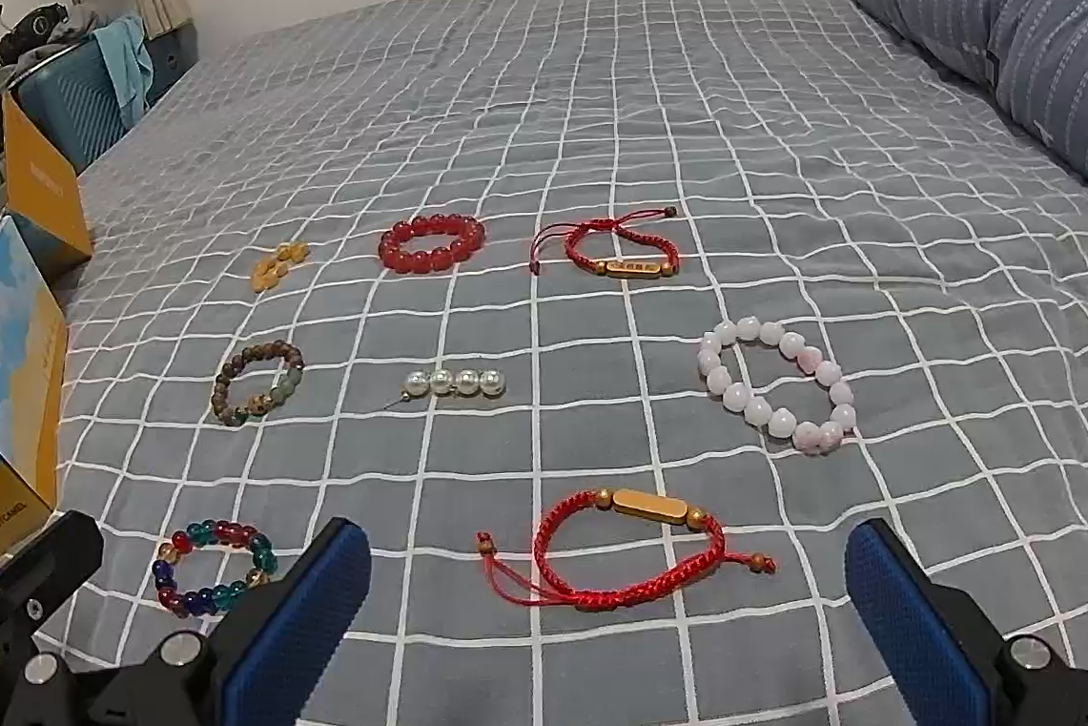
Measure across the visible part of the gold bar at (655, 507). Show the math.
Real size ≈ 2.9 cm
Opposite edges: (612, 499), (687, 514)
Size in the image = √((687 - 612)² + (514 - 499)²) = 76 px
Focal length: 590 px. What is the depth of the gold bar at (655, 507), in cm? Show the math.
Distance = focal length · real size / size in the image = 590 · 2.9 / 76 = 22.5 cm
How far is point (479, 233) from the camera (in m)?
0.37
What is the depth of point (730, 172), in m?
0.43
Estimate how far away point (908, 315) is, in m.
0.29
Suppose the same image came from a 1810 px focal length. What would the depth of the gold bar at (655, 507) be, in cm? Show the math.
Distance = focal length · real size / size in the image = 1810 · 2.9 / 76 = 69.1 cm
